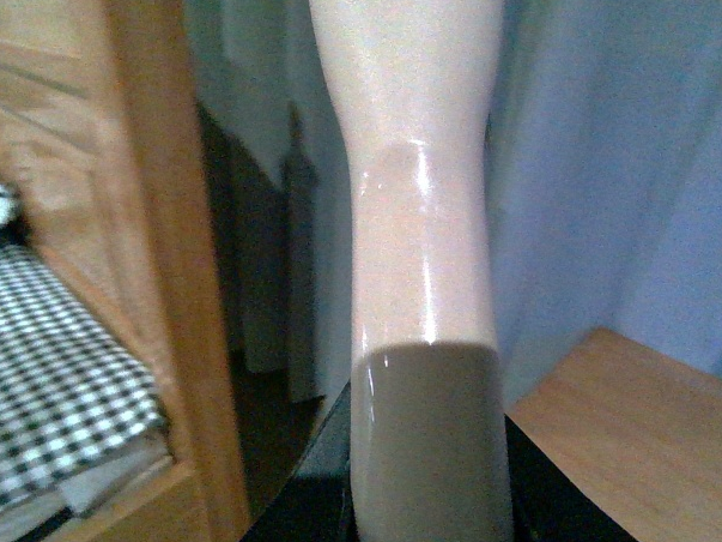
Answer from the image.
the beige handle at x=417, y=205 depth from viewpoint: 7.6 centimeters
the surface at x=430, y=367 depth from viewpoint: 6.7 centimeters
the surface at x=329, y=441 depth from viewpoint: 7.6 centimeters
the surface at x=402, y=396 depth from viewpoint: 6.7 centimeters
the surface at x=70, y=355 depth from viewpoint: 52.8 centimeters
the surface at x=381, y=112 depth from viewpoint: 8.4 centimeters
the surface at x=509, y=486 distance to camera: 6.7 centimeters
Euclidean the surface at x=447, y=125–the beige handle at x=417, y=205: 1.6 centimeters
